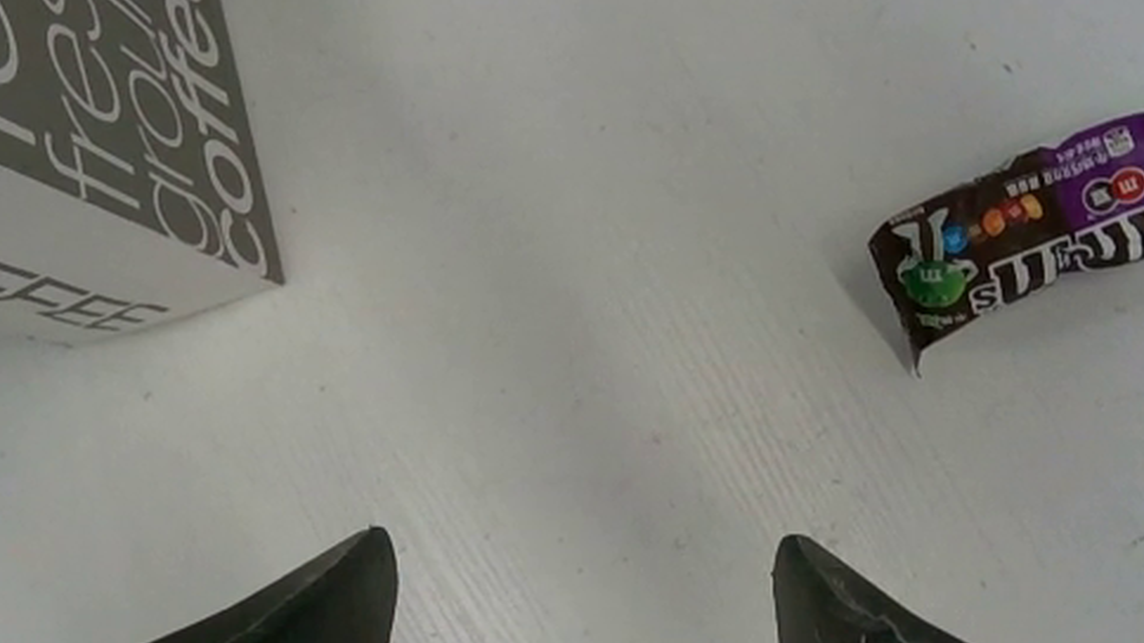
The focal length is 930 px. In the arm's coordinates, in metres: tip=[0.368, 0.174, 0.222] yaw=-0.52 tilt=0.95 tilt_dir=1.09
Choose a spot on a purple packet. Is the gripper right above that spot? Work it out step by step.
Purple packet: at (1102, 202)
Spot straight below the gripper: (636, 531)
Error right in the image ≈ 0.162 m
Error up in the image ≈ 0.114 m
Image right, in the arm's axes = (cos(yaw), sin(yaw)) = (cos(-0.52), sin(-0.52)) = (0.868, -0.497)
Image up, in the arm's axes = (-sin(yaw), cos(yaw)) = (0.497, 0.868)
Move = error right · image right + error up · image up = 0.162 · (0.868, -0.497) + 0.114 · (0.497, 0.868) = (0.197, 0.018) m
Target = tip + move = (0.368, 0.174) + (0.197, 0.018) = (0.565, 0.192) m
Distance to move = √(0.197² + 0.018²) = 0.198 m
Lined up (within 0.02 m)? 0.198 ≥ 0.02, so no
